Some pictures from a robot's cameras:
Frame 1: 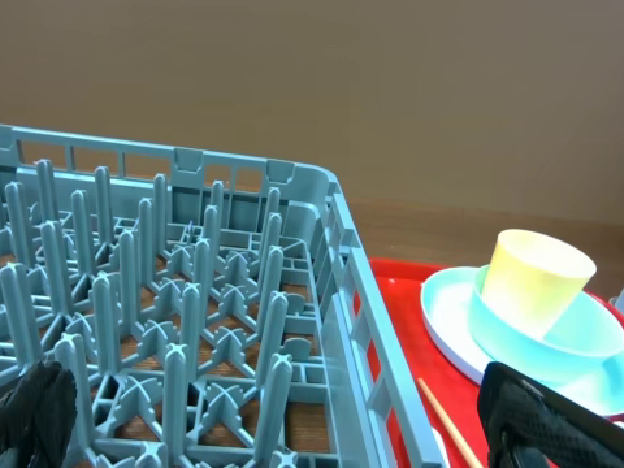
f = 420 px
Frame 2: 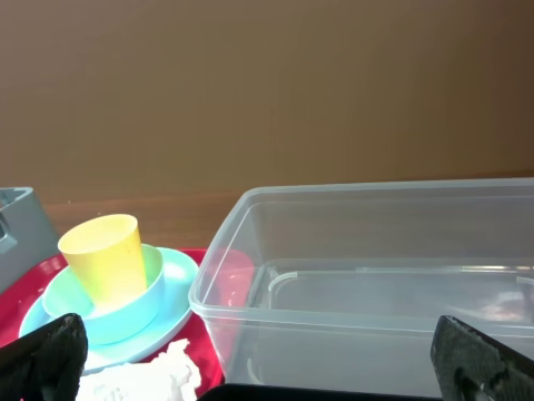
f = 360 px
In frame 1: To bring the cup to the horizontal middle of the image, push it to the left.
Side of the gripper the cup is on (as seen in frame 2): left
